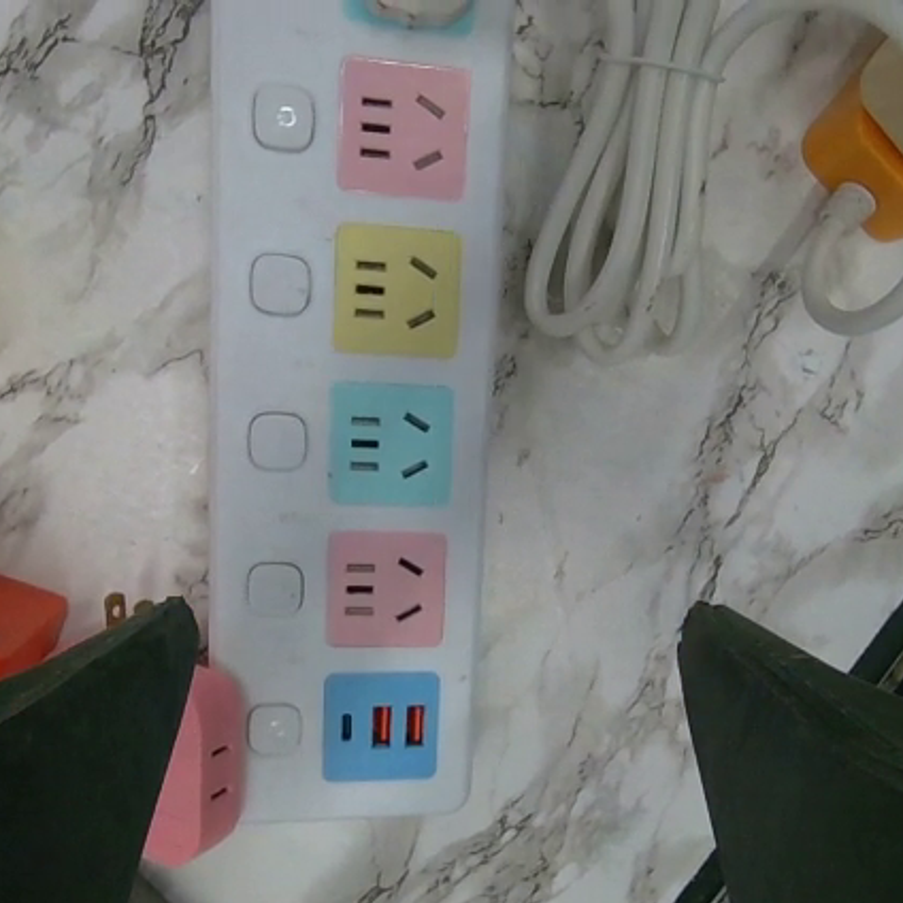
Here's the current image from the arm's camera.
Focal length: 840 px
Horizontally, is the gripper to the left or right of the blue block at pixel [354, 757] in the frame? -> right
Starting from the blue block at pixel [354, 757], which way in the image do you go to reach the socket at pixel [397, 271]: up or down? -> up
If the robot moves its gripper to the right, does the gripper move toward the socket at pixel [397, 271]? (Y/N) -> N
